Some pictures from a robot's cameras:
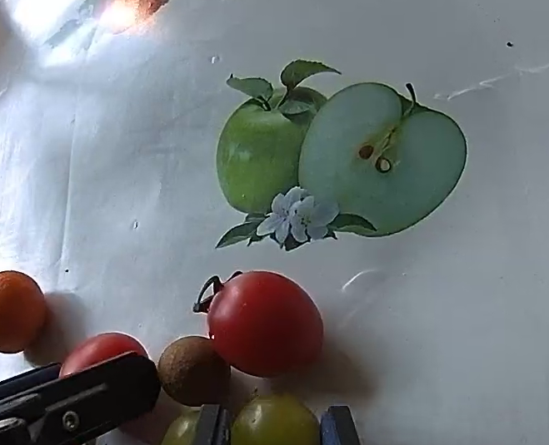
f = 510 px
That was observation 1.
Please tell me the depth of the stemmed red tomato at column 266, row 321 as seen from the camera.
5.3 in
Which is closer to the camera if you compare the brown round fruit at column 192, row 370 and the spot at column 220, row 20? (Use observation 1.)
the brown round fruit at column 192, row 370
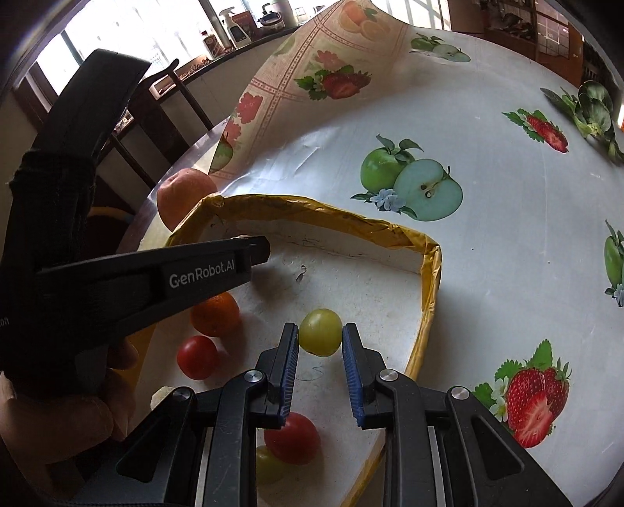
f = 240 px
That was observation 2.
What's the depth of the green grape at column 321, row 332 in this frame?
4.7 in
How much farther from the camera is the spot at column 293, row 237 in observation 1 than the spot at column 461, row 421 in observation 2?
4.7 in
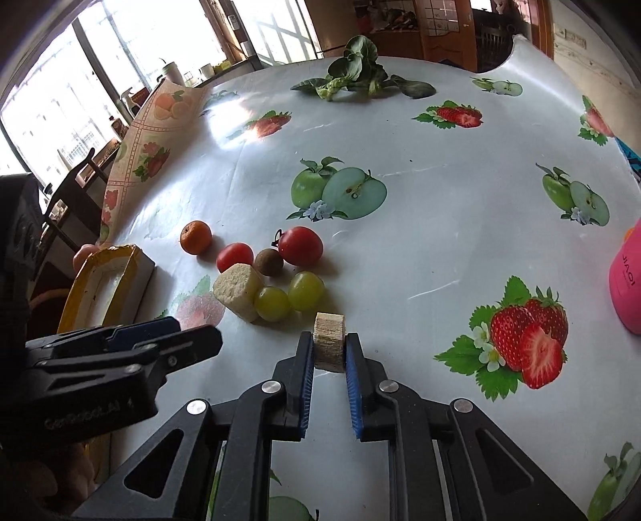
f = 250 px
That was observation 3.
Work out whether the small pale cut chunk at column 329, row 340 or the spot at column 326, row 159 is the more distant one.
the spot at column 326, row 159
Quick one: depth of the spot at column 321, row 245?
7.1 in
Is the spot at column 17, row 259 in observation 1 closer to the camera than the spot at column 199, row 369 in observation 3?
nope
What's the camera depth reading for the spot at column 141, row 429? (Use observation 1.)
6.2 in
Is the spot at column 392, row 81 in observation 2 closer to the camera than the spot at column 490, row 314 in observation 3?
nope
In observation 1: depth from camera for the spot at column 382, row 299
5.8 in
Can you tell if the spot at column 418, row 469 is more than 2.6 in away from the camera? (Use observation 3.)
nope
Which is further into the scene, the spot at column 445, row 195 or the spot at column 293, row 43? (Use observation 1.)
the spot at column 293, row 43
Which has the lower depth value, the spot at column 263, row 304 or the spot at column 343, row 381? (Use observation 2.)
the spot at column 343, row 381
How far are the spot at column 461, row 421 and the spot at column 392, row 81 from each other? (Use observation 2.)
12.5 in
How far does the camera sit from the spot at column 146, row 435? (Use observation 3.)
5.5 in
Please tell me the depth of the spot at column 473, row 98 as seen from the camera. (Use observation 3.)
9.3 in
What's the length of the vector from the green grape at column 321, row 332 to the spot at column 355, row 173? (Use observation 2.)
5.7 in
